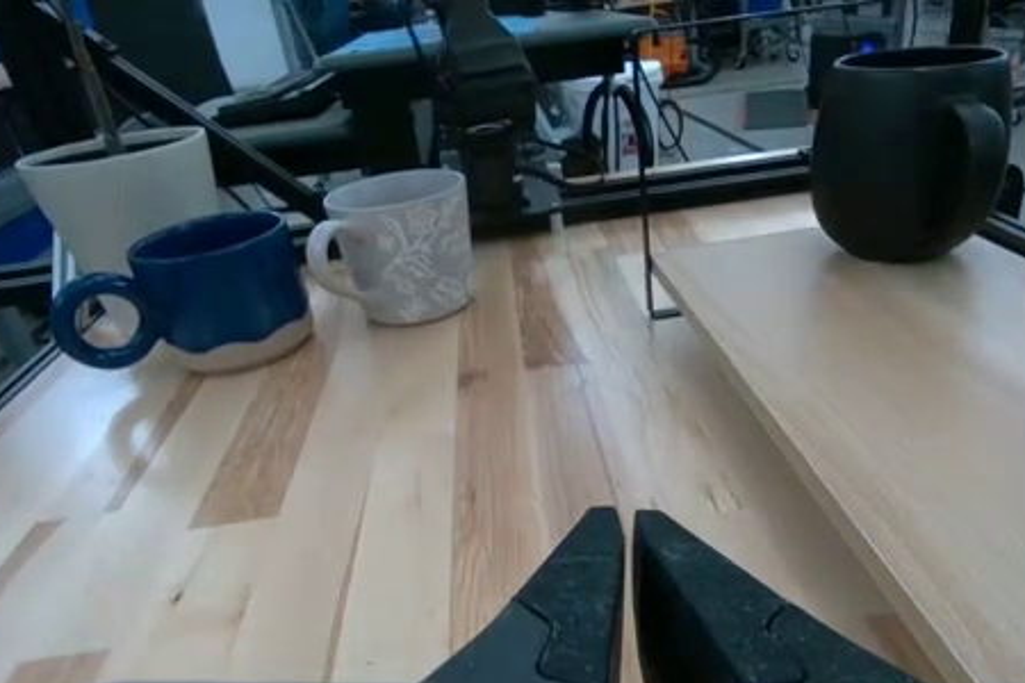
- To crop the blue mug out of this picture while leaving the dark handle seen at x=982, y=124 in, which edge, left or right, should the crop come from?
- left
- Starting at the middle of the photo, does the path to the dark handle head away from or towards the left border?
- away from
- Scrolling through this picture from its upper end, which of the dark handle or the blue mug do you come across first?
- the dark handle
